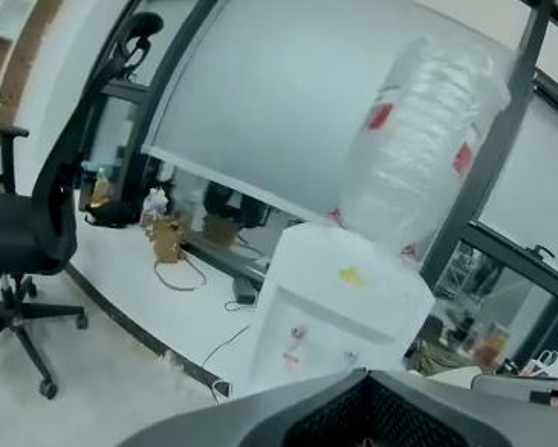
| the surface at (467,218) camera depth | 71.7 cm |
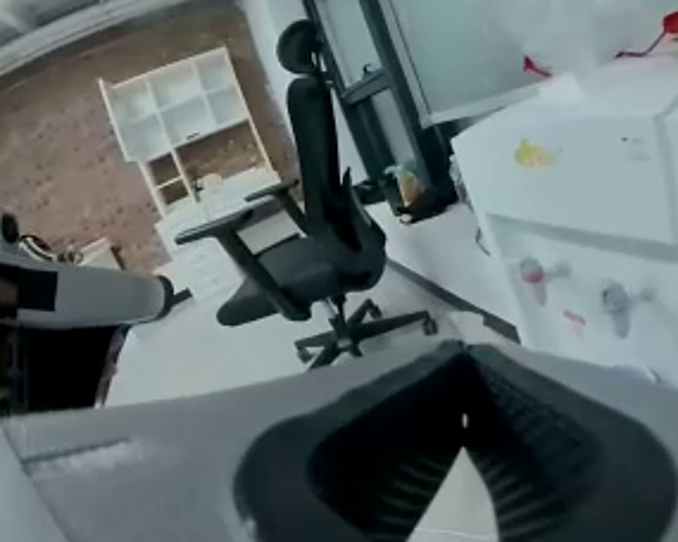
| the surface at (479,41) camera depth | 100.3 cm |
